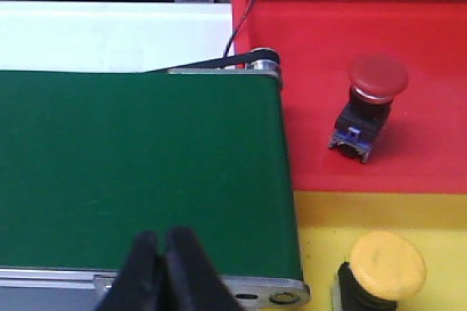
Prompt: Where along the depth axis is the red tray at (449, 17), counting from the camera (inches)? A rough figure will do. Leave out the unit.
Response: 21

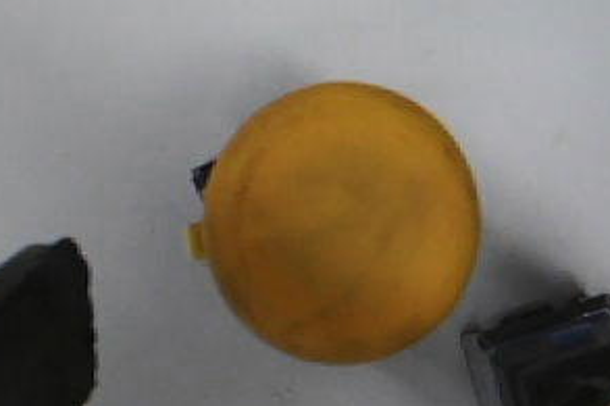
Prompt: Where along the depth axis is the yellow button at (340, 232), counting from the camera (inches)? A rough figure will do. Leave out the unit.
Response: 5

